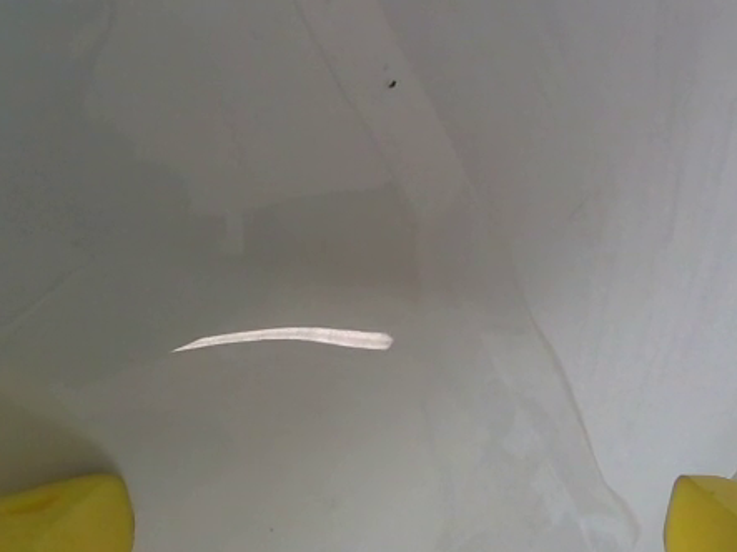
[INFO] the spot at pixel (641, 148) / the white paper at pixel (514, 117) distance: 3.0 cm.
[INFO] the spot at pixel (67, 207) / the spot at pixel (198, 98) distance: 2.0 cm.
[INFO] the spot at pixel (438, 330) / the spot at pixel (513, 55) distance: 4.6 cm.
